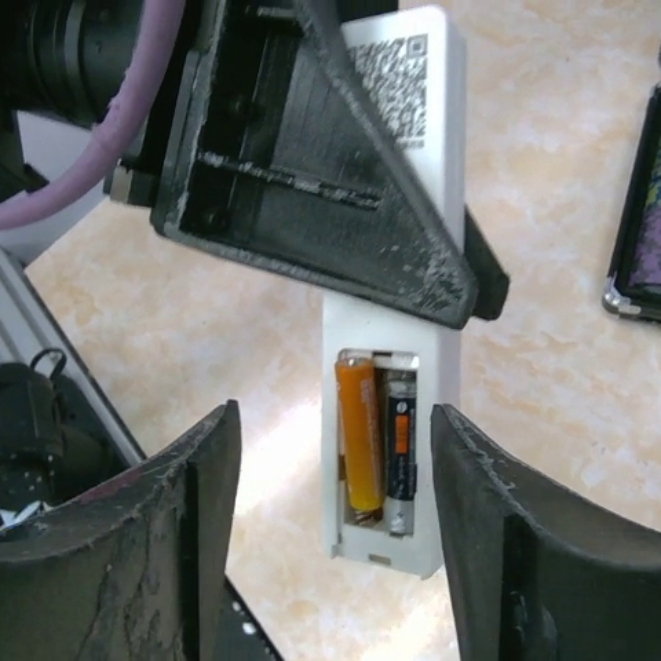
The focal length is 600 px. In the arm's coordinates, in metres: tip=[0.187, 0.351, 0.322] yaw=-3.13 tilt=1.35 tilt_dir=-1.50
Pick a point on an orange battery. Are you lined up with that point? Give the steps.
Orange battery: at (353, 368)
Going straight down, the gripper lands at: (347, 431)
Error right in the picture ≈ 0.003 m
Error up in the picture ≈ 0.014 m
Picture right, in the arm's axes = (cos(yaw), sin(yaw)) = (cos(-3.13), sin(-3.13)) = (-1.000, -0.012)
Picture up, in the arm's axes = (-sin(yaw), cos(yaw)) = (0.012, -1.000)
Move = error right * picture right + error up * picture up = 0.003 * (-1.000, -0.012) + 0.014 * (0.012, -1.000) = (-0.003, -0.014) m
Goal = tip + move = (0.187, 0.351) + (-0.003, -0.014) = (0.184, 0.337) m
Length of the move = sqrt((-0.003)^2 + (-0.014)^2) = 0.014 m
Lined up (within 0.02 m)? 0.014 < 0.02, so yes
